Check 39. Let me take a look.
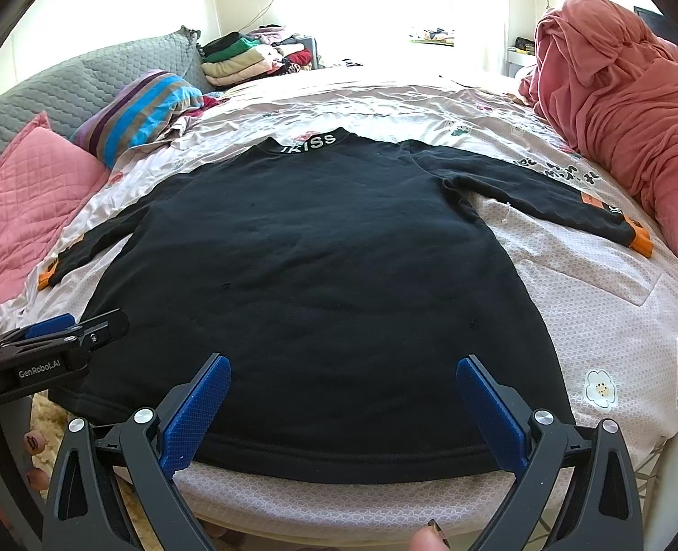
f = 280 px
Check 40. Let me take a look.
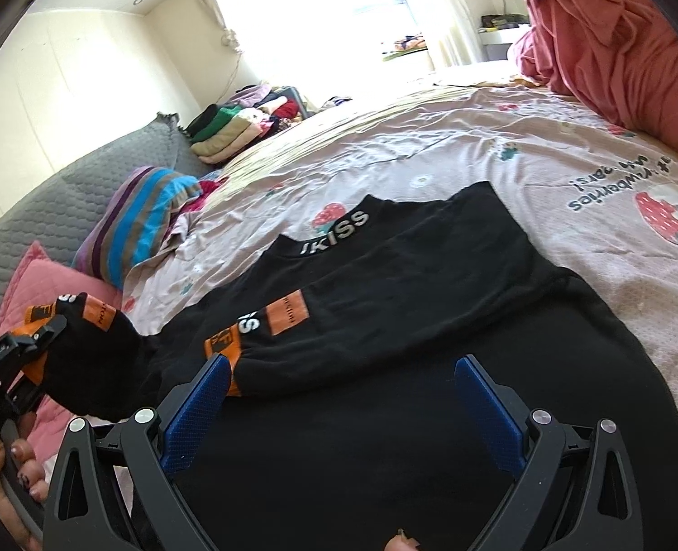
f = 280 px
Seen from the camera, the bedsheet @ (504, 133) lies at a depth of 0.371 meters.
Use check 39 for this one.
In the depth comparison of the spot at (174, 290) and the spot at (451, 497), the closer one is the spot at (451, 497).
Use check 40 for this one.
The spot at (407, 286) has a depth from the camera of 0.233 meters.
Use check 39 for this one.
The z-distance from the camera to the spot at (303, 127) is 0.531 meters.
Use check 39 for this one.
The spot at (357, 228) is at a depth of 0.255 meters.
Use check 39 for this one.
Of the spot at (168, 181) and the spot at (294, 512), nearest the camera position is the spot at (294, 512).
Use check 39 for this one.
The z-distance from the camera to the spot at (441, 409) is 0.136 meters.
